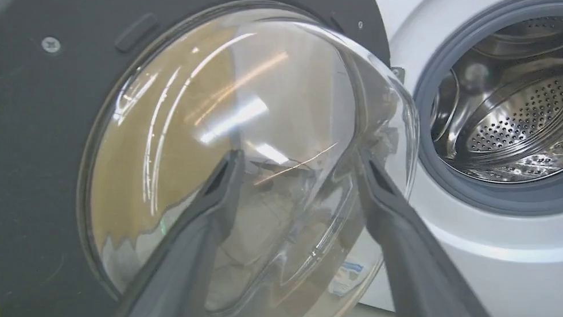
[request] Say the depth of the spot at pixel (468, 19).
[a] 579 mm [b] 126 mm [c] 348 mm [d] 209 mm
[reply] [c]
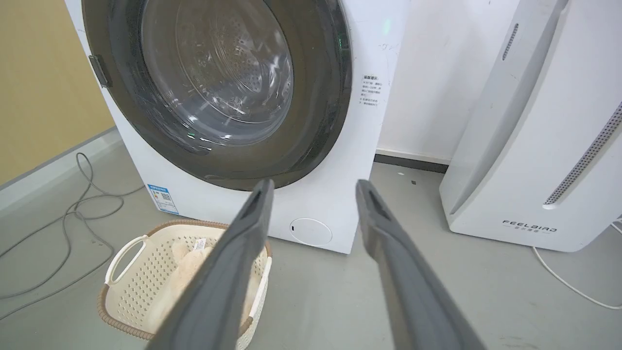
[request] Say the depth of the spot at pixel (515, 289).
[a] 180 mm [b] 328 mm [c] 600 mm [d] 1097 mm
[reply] [c]
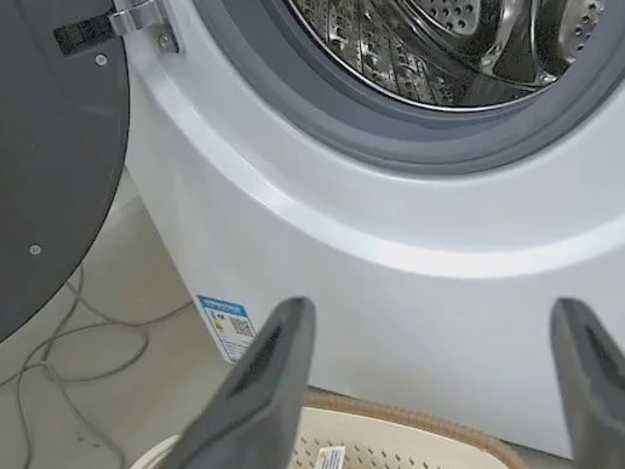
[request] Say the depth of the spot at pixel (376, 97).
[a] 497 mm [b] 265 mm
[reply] [a]
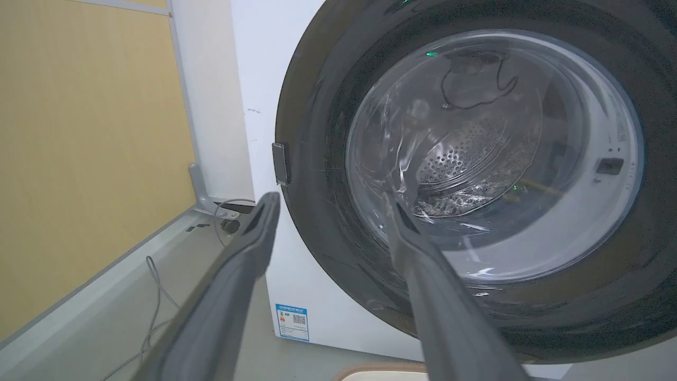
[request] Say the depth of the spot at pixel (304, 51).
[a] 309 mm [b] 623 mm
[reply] [a]
